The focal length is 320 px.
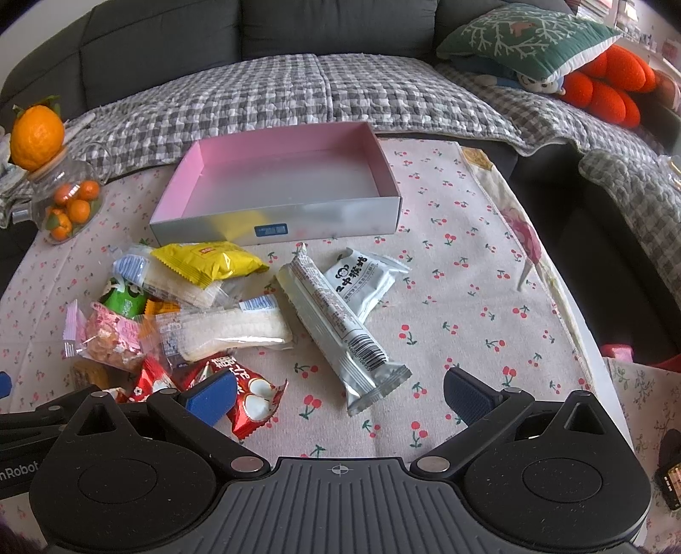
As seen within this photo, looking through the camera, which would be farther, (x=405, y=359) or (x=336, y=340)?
(x=405, y=359)

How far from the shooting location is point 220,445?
0.198ft

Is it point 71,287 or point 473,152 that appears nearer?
point 71,287

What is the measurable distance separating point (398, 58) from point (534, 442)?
91.9cm

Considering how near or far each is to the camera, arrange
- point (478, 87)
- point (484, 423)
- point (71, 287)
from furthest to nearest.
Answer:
point (478, 87), point (71, 287), point (484, 423)

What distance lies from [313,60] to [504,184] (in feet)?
1.93

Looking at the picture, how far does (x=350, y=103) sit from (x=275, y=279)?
32.4cm

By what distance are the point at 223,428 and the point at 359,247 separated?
20.0 centimetres

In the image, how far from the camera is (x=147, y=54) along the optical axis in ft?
2.02

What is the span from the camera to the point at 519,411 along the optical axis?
0.230 ft

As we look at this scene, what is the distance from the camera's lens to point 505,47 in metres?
0.47

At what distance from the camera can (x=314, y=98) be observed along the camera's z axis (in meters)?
0.42

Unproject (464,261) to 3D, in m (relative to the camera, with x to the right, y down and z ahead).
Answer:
(0.120, -0.032, 0.291)

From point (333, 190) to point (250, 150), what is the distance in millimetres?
156

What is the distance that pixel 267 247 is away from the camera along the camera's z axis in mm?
305

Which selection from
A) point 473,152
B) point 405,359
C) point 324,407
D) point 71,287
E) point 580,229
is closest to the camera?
point 324,407

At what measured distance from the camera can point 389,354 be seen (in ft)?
0.77

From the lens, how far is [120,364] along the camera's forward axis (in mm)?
179

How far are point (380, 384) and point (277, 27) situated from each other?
3.004ft

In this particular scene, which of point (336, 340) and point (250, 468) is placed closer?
point (250, 468)

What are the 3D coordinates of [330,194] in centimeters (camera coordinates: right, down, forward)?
(-1.3, -11.7, 35.9)

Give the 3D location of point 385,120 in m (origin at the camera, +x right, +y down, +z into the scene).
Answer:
(0.066, -0.261, 0.426)

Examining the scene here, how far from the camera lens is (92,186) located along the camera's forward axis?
0.36m
